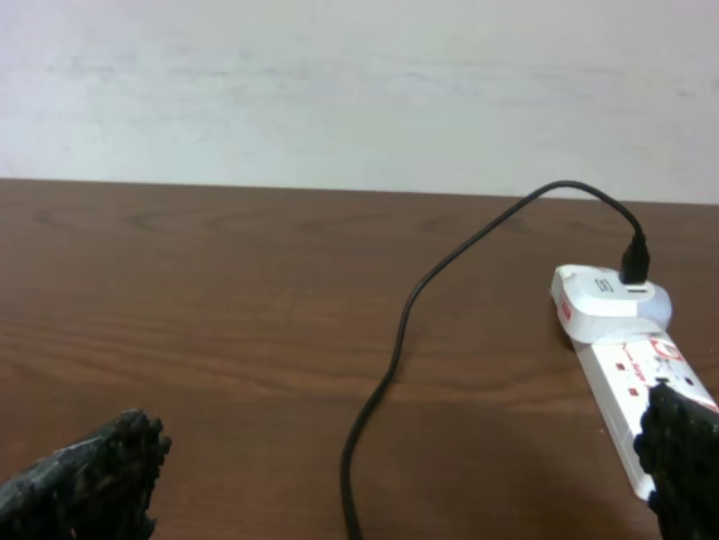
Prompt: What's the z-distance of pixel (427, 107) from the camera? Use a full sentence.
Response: Pixel (427, 107) is at a depth of 56.6 cm.

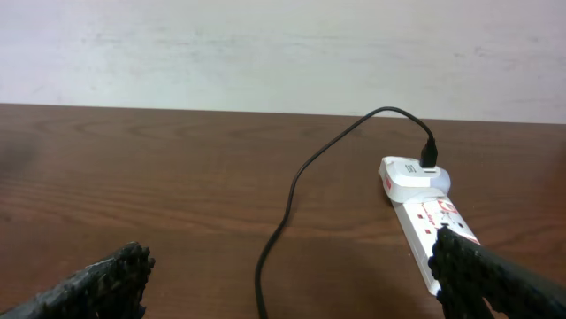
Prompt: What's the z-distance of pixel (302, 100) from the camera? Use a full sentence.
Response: Pixel (302, 100) is at a depth of 61.3 cm.

